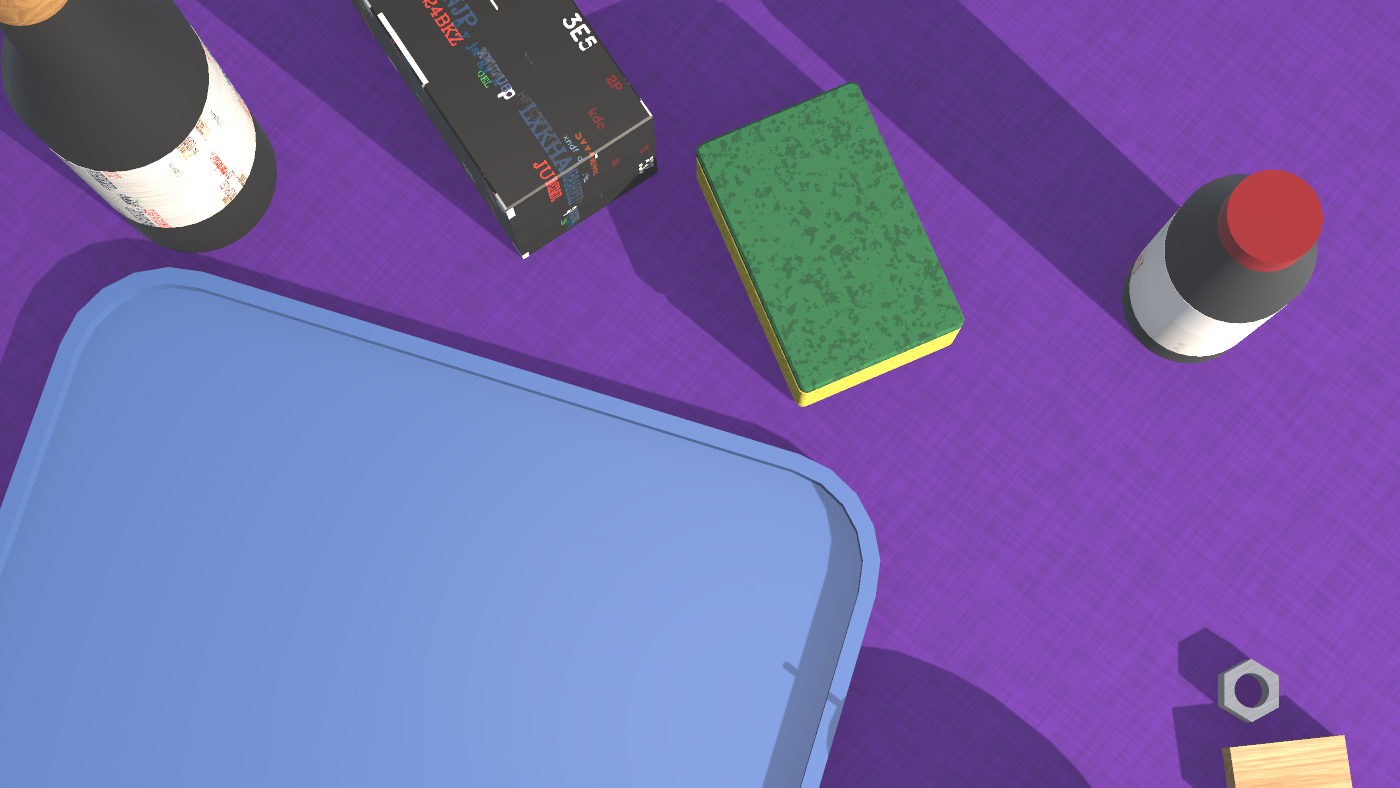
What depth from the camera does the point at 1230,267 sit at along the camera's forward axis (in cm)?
70.9

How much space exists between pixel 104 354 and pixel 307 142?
108 millimetres

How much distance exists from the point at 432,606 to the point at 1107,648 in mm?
244

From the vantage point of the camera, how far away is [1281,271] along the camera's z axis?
0.708m

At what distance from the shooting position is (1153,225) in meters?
0.822

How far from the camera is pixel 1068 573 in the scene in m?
0.801

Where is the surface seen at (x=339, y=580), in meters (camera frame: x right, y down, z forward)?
(-0.130, 0.067, 0.798)

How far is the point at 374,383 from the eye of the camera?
0.810 m

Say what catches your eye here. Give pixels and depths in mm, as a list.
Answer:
- nut [1265, 682]: 786 mm

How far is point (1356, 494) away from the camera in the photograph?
2.644ft

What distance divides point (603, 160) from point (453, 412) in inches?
4.45

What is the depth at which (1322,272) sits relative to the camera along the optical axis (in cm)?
81.9

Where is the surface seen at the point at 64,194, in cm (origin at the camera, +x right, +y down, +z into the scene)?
(-23.7, -7.4, 82.5)

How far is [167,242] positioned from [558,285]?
14.3cm

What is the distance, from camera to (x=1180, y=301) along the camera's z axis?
74.4 centimetres
